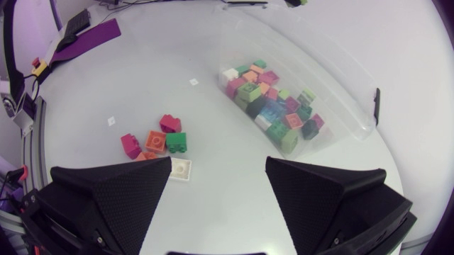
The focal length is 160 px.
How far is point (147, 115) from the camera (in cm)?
29.1
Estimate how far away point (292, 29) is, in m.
0.281
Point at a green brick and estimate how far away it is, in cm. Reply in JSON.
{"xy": [175, 138], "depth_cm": 24.2}
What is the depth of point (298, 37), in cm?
28.1
